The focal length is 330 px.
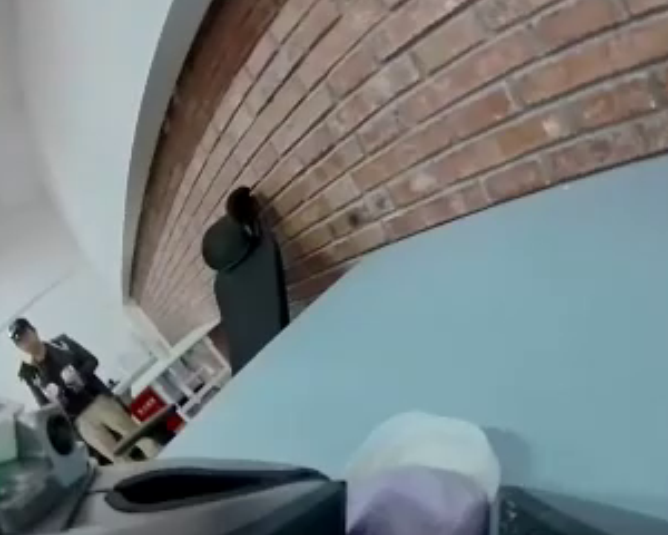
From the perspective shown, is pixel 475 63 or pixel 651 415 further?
pixel 475 63

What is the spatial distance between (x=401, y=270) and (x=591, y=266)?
1.012 feet

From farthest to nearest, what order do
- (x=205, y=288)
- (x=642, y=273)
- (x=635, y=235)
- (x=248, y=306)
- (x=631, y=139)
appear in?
(x=205, y=288) > (x=248, y=306) > (x=631, y=139) > (x=635, y=235) > (x=642, y=273)

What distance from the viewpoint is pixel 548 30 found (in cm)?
33.9

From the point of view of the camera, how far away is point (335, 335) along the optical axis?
0.426 metres

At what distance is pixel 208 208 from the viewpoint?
123.0 centimetres

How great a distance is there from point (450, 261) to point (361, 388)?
0.725 ft

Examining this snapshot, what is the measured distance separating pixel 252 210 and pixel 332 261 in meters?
0.253

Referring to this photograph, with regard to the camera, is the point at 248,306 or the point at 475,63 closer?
the point at 475,63

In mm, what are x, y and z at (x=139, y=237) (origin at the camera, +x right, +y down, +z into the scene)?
(-1203, -205, 2064)

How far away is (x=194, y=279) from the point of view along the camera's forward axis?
69.73 inches

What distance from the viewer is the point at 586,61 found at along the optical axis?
32.4 cm

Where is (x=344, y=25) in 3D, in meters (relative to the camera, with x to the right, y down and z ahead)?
(-0.002, -0.417, 0.539)

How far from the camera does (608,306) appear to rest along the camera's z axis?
161 millimetres

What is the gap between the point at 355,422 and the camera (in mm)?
228

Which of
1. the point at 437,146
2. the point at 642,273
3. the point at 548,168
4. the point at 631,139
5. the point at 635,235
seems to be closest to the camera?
the point at 642,273

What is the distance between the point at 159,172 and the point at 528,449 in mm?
1550

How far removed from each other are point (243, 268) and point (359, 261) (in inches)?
13.42

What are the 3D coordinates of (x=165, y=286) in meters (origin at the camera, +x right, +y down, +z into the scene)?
(-1.150, 0.105, 2.298)

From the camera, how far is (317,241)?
0.903 m

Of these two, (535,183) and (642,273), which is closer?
(642,273)

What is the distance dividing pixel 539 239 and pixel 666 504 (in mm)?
295

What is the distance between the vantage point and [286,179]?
854mm
